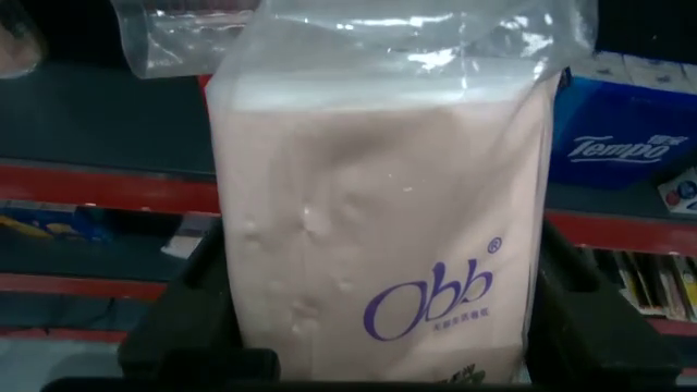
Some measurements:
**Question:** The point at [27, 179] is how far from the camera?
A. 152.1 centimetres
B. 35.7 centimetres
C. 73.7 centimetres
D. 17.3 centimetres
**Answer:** B.

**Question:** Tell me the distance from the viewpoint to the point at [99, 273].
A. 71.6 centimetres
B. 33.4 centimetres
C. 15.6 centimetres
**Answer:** A.

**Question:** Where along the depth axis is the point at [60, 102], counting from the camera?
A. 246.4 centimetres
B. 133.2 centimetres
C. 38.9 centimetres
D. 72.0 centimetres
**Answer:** C.

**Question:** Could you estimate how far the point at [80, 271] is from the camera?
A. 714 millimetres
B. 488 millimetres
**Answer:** A.

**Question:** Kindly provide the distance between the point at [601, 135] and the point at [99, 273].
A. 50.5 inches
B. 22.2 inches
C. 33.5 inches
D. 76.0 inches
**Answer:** C.

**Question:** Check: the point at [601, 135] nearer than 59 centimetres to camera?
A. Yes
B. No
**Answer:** A.

